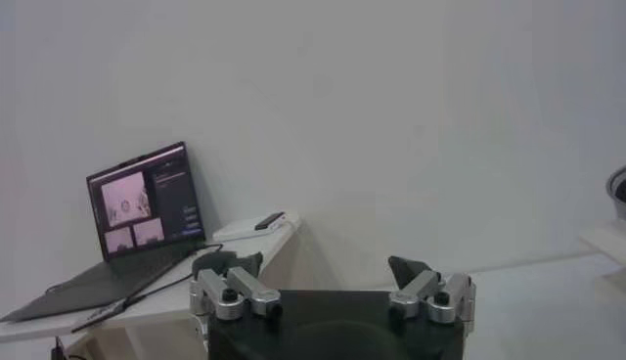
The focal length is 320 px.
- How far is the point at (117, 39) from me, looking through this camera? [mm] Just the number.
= 793
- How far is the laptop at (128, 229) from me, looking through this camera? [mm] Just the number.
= 865
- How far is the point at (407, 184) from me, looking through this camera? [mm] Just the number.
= 670
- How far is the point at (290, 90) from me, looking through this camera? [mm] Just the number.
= 696
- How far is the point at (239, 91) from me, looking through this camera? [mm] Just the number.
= 731
